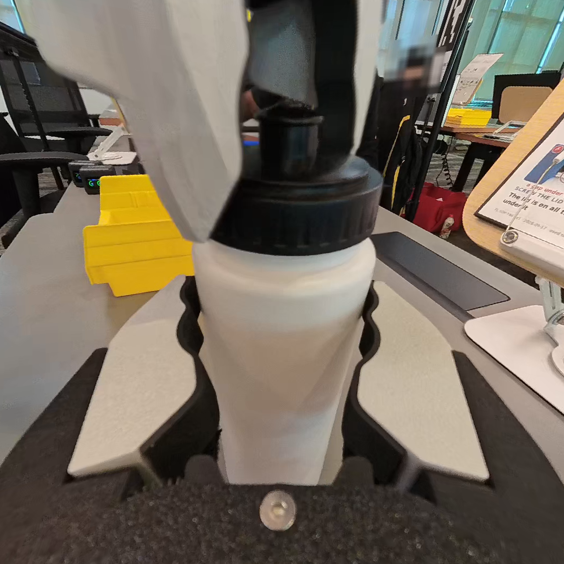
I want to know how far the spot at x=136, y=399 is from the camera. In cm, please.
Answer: 7.0 centimeters
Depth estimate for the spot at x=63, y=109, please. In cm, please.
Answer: 226.6 centimeters
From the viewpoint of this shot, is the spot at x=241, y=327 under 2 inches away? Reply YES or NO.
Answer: NO
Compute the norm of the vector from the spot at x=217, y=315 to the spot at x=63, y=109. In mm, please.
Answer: 2946 millimeters
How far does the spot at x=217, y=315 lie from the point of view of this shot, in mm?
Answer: 105 millimeters
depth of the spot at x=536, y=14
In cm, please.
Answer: 530.6 centimeters
